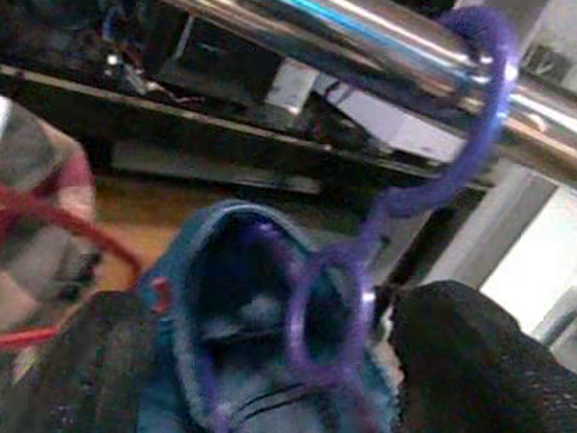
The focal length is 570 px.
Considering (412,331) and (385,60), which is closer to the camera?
(412,331)

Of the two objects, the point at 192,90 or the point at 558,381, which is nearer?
the point at 558,381

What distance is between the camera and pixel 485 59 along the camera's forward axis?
13.8 cm

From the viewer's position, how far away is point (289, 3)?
132 millimetres

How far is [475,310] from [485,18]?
0.268 ft

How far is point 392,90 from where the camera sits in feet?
0.463

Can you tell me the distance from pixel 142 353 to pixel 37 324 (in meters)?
0.271

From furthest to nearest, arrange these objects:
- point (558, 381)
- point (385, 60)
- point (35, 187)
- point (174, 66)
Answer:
point (174, 66) > point (35, 187) > point (385, 60) > point (558, 381)

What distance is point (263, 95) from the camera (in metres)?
0.862

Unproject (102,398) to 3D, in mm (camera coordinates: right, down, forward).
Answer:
(-24, 23, 69)

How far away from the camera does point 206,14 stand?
13.7cm

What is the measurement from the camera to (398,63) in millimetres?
137

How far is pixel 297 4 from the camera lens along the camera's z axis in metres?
0.132

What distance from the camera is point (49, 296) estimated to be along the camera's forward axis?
32.3 centimetres

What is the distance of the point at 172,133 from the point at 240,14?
0.697m

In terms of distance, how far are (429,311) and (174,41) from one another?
73.7cm

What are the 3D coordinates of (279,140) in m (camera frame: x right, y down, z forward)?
(-0.016, -0.116, 0.892)

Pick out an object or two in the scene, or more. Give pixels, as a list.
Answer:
- purple hanger [502, 74]
